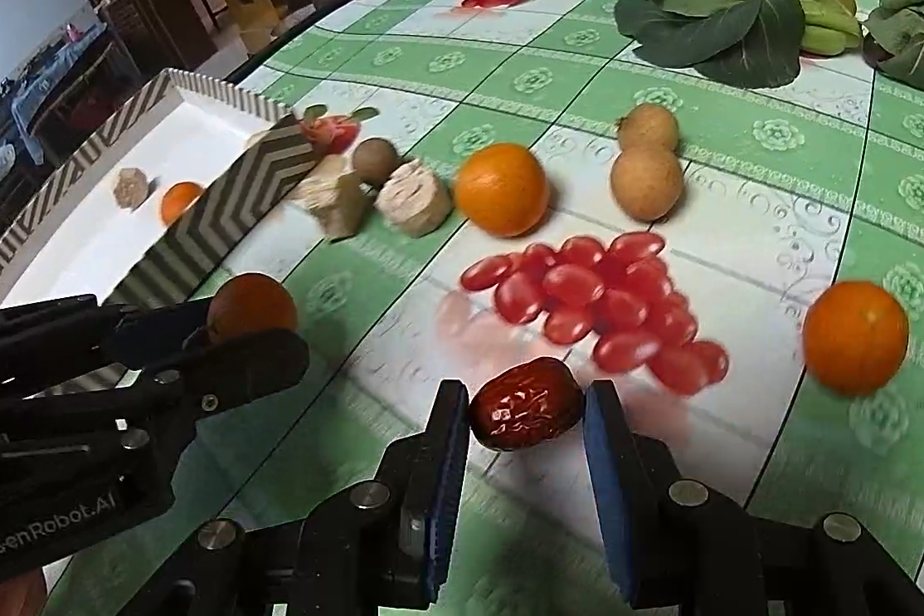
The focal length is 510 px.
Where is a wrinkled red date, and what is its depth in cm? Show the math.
Location: (524, 413)
Opposite edges: (510, 368), (540, 443)
Size in the image = √((540 − 510)² + (443 − 368)²) = 81 px
True size ≈ 1.9 cm
Distance from the camera = focal length × true size ÷ size in the image = 510 × 1.9 ÷ 81 = 12.0 cm
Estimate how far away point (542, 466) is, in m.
0.14
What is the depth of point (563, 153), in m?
0.21
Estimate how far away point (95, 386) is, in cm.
17.5
